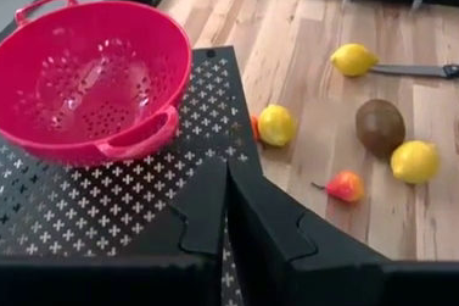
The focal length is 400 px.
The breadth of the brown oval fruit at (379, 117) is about 60 millimetres.
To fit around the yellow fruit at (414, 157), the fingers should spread 46 millimetres.
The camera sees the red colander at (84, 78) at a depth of 342 millimetres.
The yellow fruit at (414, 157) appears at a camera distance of 408 millimetres.
